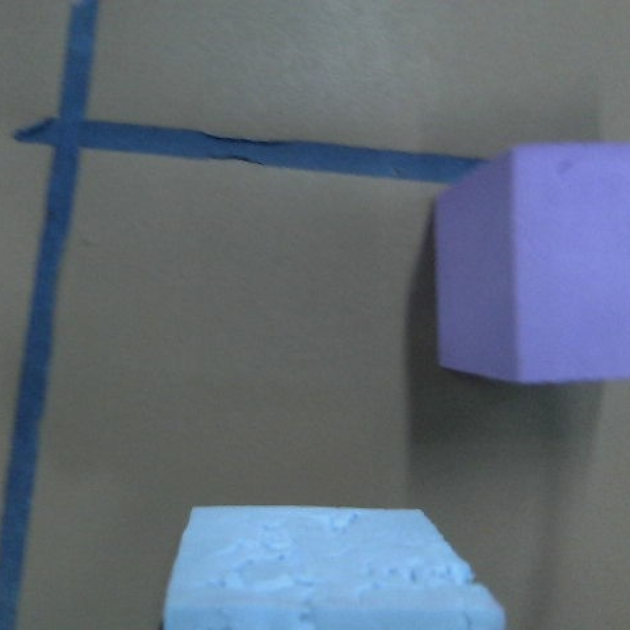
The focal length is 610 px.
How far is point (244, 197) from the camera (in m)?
0.210
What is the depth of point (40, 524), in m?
0.208
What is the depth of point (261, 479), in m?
0.208
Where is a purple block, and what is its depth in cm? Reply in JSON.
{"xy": [554, 263], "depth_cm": 15.0}
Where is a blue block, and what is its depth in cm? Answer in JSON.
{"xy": [331, 571], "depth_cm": 10.4}
